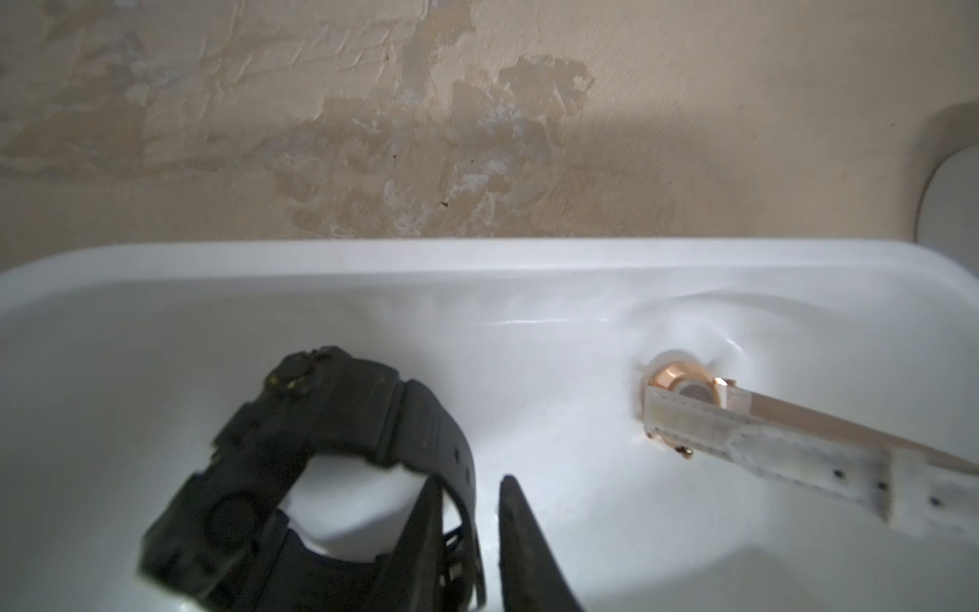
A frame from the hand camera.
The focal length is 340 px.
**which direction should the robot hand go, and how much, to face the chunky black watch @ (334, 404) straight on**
Left 2.9cm and up 3.6cm

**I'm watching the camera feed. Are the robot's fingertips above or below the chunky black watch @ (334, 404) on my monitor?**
Below

